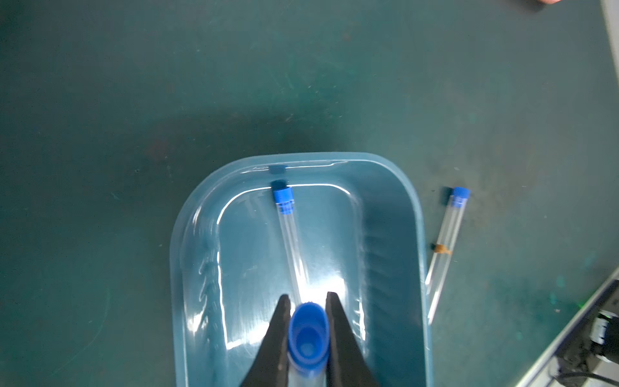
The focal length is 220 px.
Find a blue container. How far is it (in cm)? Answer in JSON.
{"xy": [358, 208], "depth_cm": 20.9}
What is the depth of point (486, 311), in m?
0.271
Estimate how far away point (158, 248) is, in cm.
16.3
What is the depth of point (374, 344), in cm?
21.0
